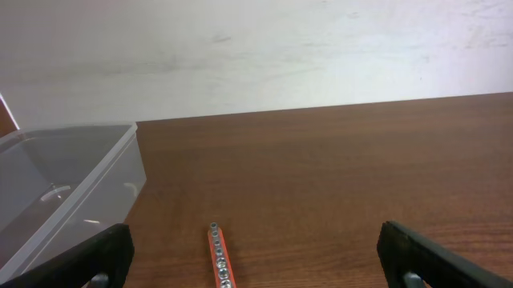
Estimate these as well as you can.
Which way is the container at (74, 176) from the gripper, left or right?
Left.
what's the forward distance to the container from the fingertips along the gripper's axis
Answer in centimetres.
Roughly 28.0 centimeters.
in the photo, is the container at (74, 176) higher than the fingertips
Yes.
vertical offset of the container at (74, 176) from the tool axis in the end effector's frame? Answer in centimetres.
Down by 15.7 centimeters.
